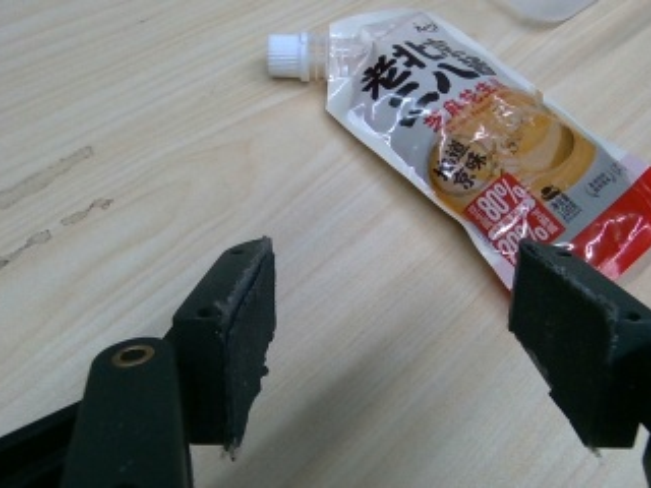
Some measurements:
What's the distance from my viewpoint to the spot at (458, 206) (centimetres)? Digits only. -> 16
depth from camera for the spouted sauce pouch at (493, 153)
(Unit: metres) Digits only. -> 0.16
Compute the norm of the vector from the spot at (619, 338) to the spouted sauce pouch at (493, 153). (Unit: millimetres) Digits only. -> 112
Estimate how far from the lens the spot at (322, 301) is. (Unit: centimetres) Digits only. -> 16
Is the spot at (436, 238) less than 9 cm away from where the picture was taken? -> no
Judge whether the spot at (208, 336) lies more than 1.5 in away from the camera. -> yes
